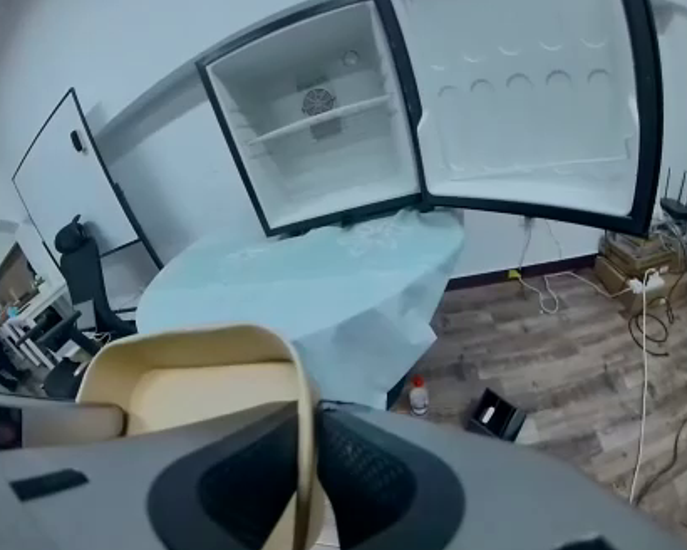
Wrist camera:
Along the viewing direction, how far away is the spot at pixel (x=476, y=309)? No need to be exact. 126 centimetres
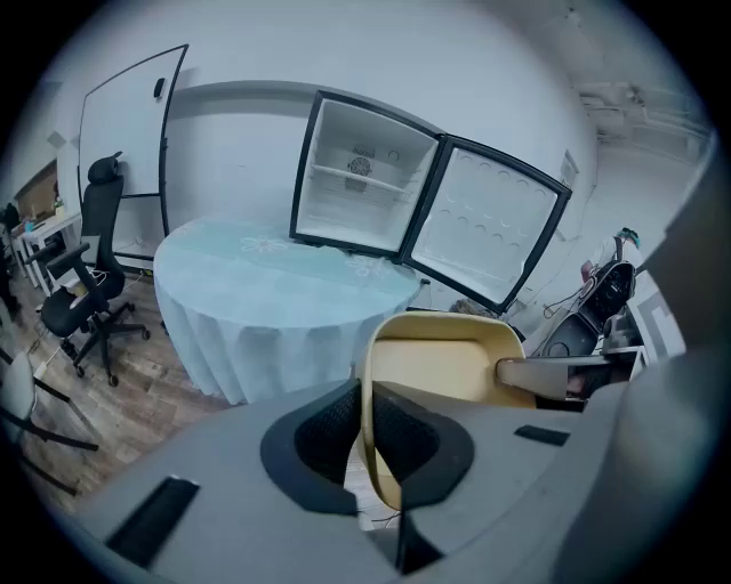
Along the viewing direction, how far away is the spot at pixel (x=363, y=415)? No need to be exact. 9 centimetres
